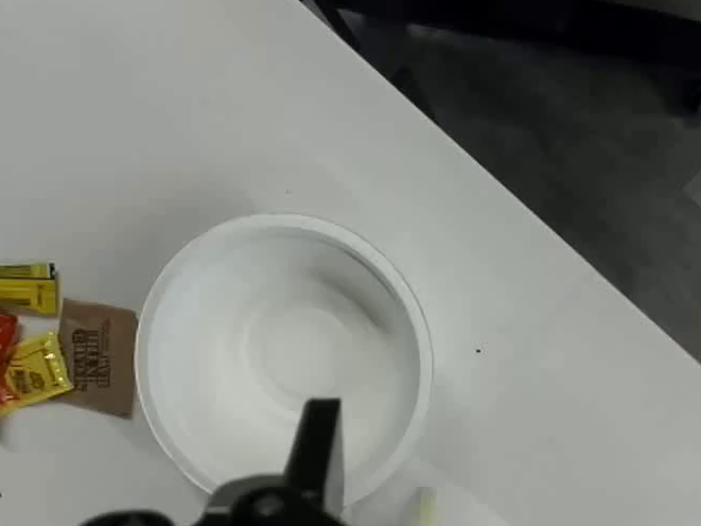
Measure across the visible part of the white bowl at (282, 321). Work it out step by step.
Actual size ≈ 15.3 cm
Opposite edges: (138, 343), (431, 367)
Apparent size = √((431 − 138)² + (367 − 343)²) = 294 px
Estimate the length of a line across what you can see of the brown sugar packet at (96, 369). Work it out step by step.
Actual size ≈ 6.3 cm
Opposite edges: (95, 410), (99, 305)
Apparent size = √((99 − 95)² + (410 − 305)²) = 105 px
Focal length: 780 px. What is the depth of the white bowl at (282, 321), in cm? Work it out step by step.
Distance = focal length × actual size / apparent size = 780 × 15.3 / 294 = 40.6 cm
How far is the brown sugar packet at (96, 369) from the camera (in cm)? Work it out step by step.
Distance = focal length × actual size / apparent size = 780 × 6.3 / 105 = 46.8 cm
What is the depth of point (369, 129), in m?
0.43
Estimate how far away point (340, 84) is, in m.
0.43
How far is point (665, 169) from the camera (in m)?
1.24
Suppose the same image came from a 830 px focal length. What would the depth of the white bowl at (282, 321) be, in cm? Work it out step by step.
Distance = focal length × actual size / apparent size = 830 × 15.3 / 294 = 43.2 cm
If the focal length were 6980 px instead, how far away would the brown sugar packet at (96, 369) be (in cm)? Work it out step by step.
Distance = focal length × actual size / apparent size = 6980 × 6.3 / 105 = 418.8 cm
